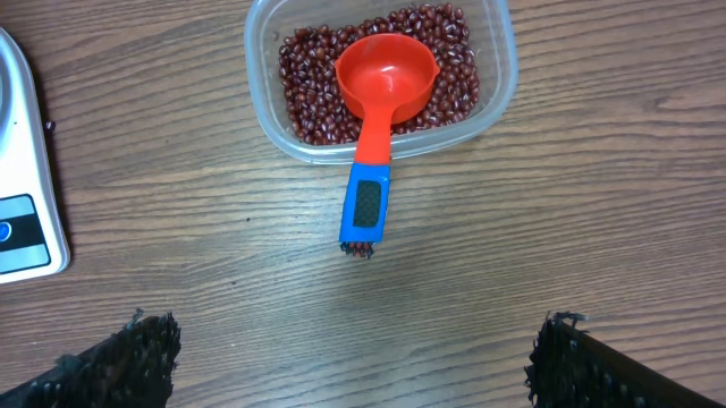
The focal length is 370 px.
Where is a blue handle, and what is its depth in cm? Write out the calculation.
Position in the image: (361, 226)
Opposite edges: (360, 242), (371, 166)
Apparent size = √((371 - 360)² + (242 - 166)²) = 77 px
Actual size ≈ 4.3 cm
Distance = focal length · actual size / apparent size = 370 · 4.3 / 77 = 20.7 cm
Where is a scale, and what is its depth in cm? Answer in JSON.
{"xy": [34, 245], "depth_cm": 27.6}
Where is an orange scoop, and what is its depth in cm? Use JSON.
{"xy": [387, 68], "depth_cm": 26.5}
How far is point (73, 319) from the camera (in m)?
0.29
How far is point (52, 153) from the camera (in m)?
0.29
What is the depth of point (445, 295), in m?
0.29
